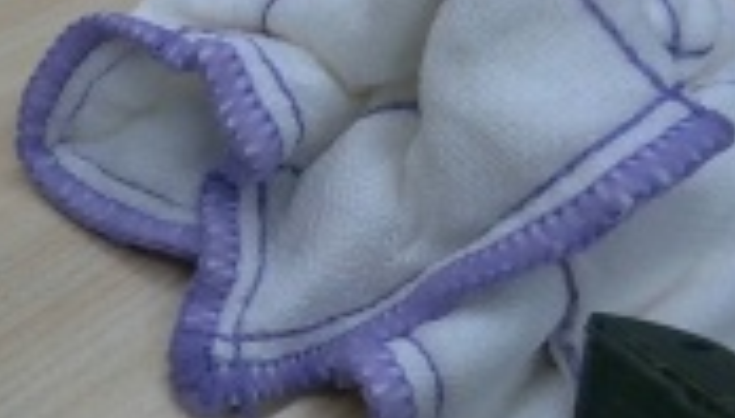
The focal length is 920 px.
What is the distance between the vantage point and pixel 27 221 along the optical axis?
0.515 ft

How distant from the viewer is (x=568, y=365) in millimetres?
150

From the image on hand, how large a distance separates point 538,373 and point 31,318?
0.08 metres

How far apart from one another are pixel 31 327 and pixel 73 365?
0.40 inches

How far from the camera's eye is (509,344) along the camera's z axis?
13.8 centimetres

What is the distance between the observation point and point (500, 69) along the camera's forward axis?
0.14 meters

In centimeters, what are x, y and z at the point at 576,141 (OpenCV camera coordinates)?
(2.7, -0.9, 13.3)

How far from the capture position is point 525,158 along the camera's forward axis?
133mm

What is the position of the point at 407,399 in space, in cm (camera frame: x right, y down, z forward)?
(0.5, 2.7, 13.0)

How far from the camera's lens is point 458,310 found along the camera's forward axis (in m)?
0.14

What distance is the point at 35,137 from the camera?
0.16 metres

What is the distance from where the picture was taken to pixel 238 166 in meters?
0.16

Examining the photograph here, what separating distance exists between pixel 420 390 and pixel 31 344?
62 mm

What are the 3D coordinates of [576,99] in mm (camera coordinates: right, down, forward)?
(27, -14, 134)

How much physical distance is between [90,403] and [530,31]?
8.4cm

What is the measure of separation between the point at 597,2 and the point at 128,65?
72mm

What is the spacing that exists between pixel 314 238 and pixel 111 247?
0.04 m

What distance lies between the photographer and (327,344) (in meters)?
0.14
